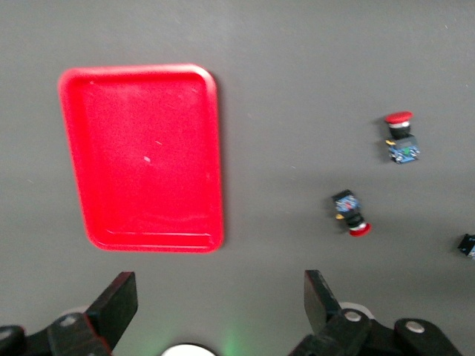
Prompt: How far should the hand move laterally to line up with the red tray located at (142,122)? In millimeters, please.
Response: I'd say 162 mm to the left.

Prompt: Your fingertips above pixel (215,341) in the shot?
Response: Yes.

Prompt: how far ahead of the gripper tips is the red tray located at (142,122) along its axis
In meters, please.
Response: 0.357 m in the pointing direction.

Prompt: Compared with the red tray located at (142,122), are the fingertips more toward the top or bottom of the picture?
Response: The fingertips are nearer the bottom of the picture than the red tray located at (142,122).

